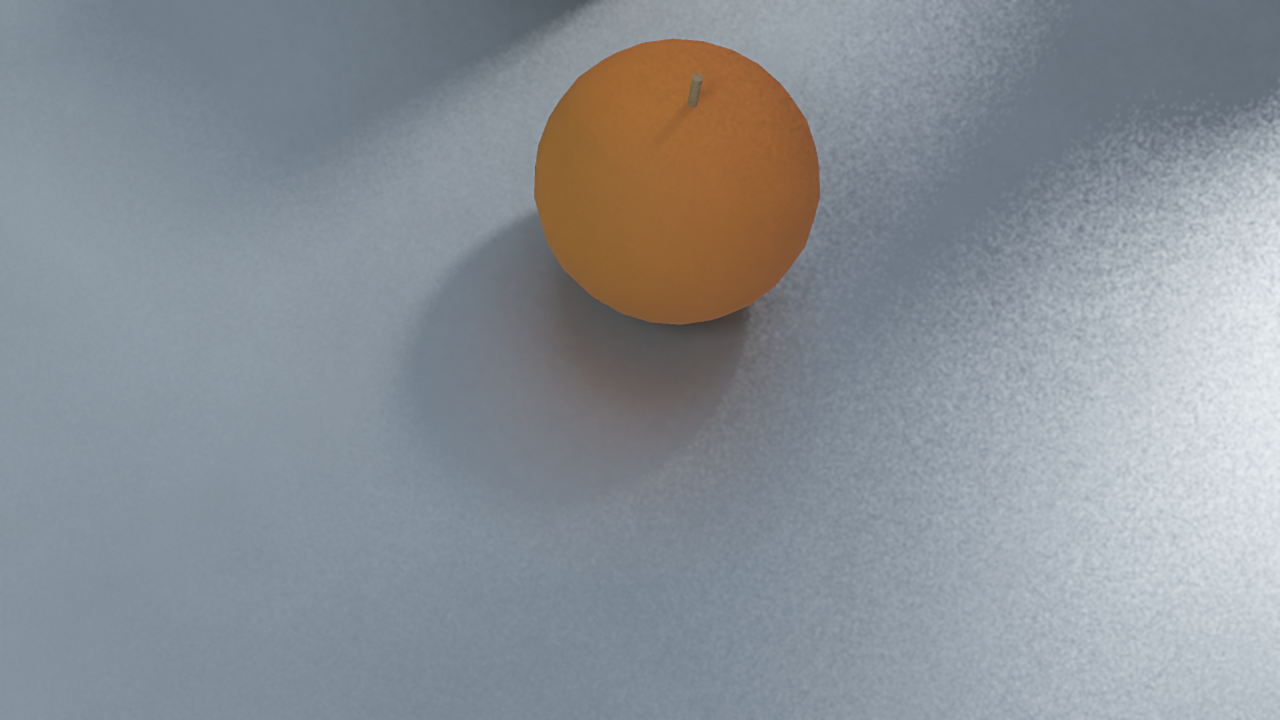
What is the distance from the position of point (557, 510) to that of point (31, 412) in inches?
5.00

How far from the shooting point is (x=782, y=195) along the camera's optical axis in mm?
867

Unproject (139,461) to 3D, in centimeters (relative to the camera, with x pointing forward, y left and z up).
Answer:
(87.0, 11.8, -2.4)

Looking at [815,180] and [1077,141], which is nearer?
[815,180]

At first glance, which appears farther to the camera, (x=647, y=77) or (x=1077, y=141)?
(x=1077, y=141)

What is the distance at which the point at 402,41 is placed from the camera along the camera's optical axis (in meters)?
0.945

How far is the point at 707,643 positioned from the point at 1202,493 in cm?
13.1

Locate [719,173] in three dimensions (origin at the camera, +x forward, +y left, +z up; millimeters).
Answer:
(859, -19, 44)

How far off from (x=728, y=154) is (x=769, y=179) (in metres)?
0.012

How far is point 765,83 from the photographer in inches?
34.53

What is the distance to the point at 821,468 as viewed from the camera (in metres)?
0.889

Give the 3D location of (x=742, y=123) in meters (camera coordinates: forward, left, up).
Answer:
(0.865, -0.024, 0.056)

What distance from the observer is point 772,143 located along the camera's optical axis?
867mm

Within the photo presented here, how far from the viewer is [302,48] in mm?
941

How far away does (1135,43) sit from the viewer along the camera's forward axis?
3.184 ft

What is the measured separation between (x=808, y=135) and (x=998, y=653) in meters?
0.132

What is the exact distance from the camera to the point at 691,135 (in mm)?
860

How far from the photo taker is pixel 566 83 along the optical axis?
0.944 metres

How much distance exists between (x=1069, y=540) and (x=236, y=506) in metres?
0.200
